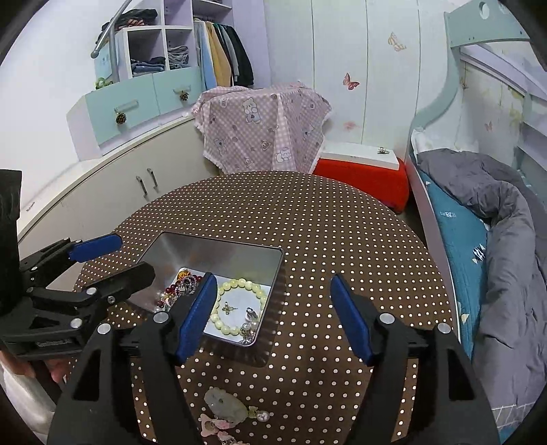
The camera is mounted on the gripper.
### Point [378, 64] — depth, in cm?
101.6 cm

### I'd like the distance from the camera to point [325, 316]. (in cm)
19.6 cm

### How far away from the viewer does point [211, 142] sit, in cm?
106.3 cm

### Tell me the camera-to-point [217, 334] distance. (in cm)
18.5 cm

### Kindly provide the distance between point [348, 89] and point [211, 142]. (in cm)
103.5 cm

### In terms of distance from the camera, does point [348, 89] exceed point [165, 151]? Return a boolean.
true

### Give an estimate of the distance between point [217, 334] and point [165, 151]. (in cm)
90.7 cm

